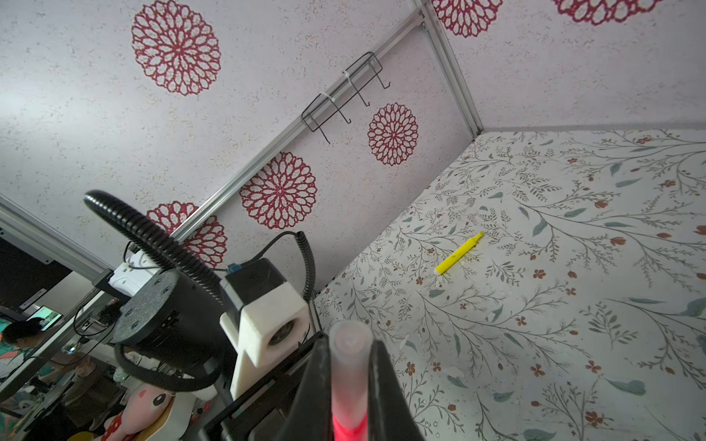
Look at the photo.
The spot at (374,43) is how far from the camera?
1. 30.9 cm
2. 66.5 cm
2
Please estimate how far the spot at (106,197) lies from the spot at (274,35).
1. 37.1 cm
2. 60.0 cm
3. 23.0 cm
2
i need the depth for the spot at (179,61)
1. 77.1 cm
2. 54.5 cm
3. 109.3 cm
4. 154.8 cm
2
